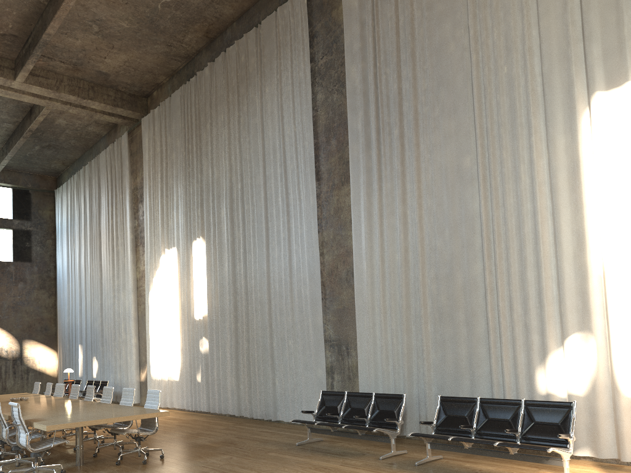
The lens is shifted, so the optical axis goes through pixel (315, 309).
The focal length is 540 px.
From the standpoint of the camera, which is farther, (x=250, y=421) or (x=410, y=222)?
(x=250, y=421)

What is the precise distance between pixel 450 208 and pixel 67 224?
714 inches

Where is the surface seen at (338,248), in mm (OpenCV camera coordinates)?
(431, -1142, 10106)

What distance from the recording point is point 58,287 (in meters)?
22.6

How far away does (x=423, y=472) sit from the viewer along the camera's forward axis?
21.3ft

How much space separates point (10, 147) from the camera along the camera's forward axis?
18775mm

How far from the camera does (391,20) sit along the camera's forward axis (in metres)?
8.94

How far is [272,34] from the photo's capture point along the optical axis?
1147cm

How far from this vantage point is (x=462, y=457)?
7202mm

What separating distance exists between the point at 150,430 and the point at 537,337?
221 inches

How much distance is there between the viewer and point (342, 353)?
999 centimetres

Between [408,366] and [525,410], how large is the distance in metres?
2.47

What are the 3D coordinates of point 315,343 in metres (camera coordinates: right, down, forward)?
(0.01, 0.65, 10.32)

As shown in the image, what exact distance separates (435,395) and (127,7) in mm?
10832

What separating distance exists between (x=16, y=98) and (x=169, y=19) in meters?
5.54

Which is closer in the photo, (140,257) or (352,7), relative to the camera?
(352,7)

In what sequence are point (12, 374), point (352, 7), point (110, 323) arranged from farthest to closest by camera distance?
point (12, 374), point (110, 323), point (352, 7)

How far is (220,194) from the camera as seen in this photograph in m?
13.0

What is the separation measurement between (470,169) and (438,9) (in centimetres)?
262

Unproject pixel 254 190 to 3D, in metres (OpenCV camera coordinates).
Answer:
(-1.33, -2.60, 11.83)

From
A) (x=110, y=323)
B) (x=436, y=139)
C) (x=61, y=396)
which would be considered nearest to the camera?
(x=436, y=139)

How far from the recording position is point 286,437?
9.49m

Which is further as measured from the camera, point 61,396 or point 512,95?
point 61,396
